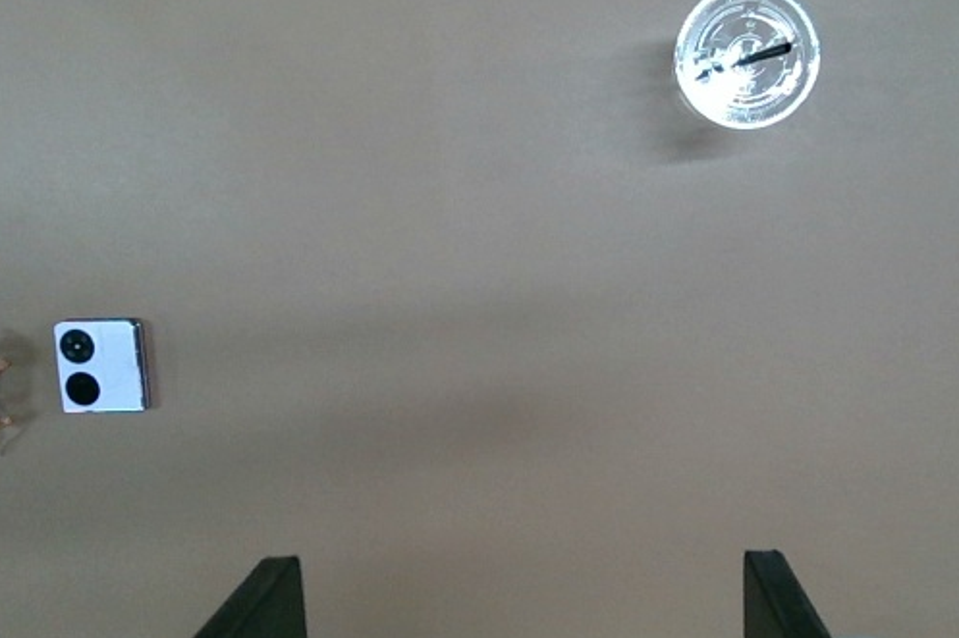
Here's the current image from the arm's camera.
the phone located at <105, 367> z-depth ... 67.6 centimetres.
the phone located at <105, 367> breadth ... 8.4 centimetres.
